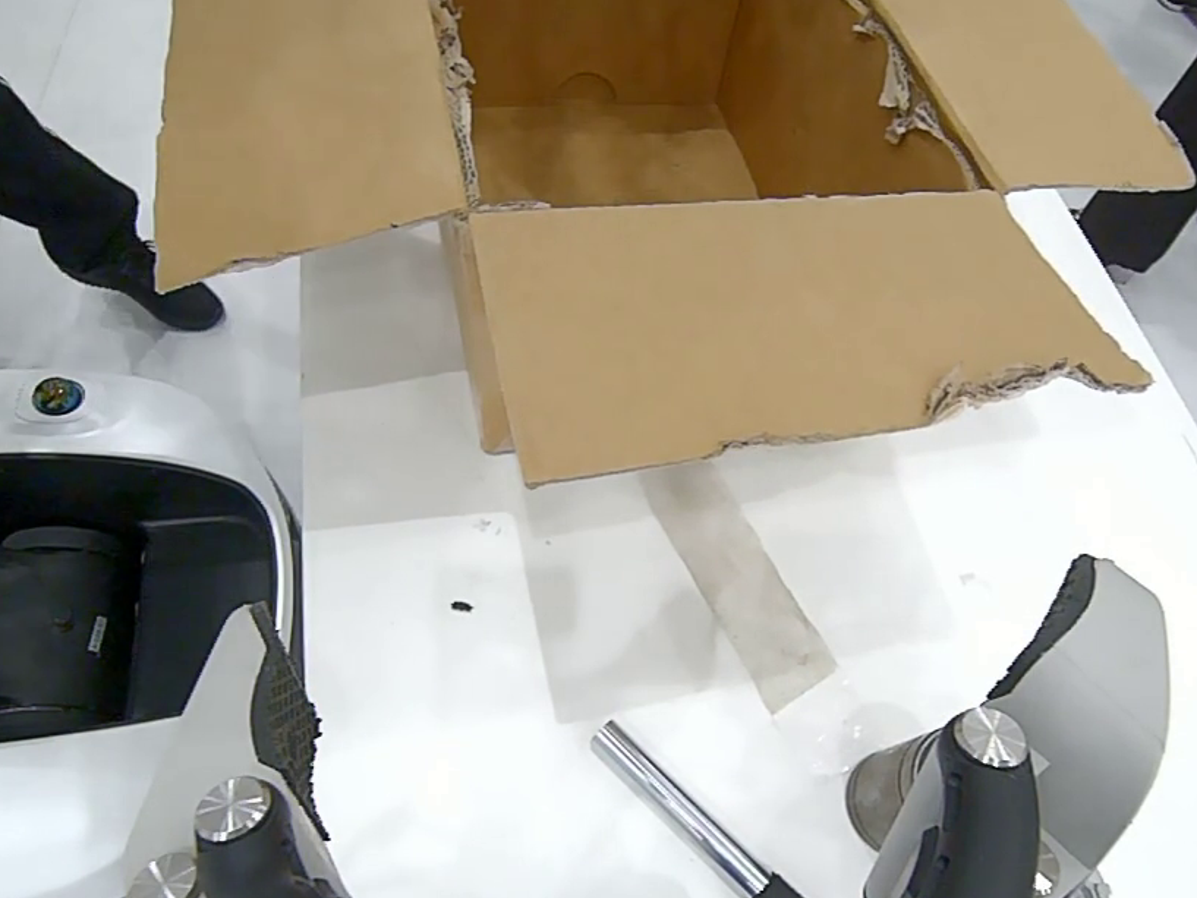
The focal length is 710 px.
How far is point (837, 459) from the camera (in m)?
0.431
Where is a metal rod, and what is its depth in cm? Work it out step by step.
Position in the image: (623, 755)
Edges: (598, 731), (762, 891)
Size in the image = √((762 - 598)² + (891 - 731)²) = 229 px
Real size ≈ 10.3 cm
Depth = focal length · real size / size in the image = 710 · 10.3 / 229 = 31.9 cm
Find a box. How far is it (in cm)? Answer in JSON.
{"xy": [747, 132], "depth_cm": 48.9}
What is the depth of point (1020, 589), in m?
0.414
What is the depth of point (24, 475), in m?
0.710
